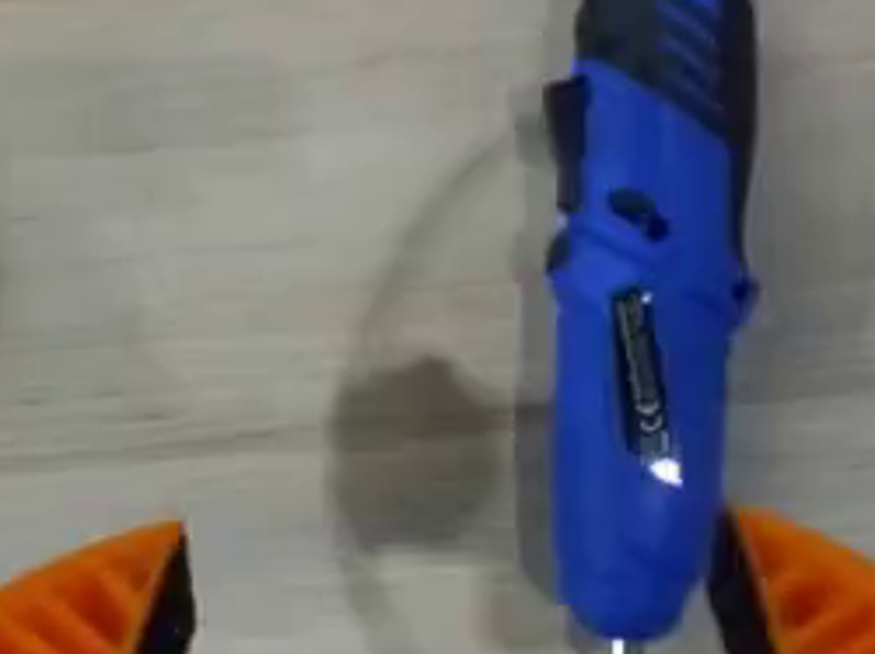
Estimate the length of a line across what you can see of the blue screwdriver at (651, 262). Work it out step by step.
True size ≈ 5.1 cm
Endpoints: (547, 262), (743, 262)
Size in the image = 743 - 547 = 196 px
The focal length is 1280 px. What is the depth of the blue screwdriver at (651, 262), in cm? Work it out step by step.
Distance from the camera = focal length · true size / size in the image = 1280 · 5.1 / 196 = 33.3 cm
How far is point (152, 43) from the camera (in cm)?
37.0
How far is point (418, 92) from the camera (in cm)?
36.8
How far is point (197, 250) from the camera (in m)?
0.38
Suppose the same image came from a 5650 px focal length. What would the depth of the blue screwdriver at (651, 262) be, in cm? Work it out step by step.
Distance from the camera = focal length · true size / size in the image = 5650 · 5.1 / 196 = 147.0 cm
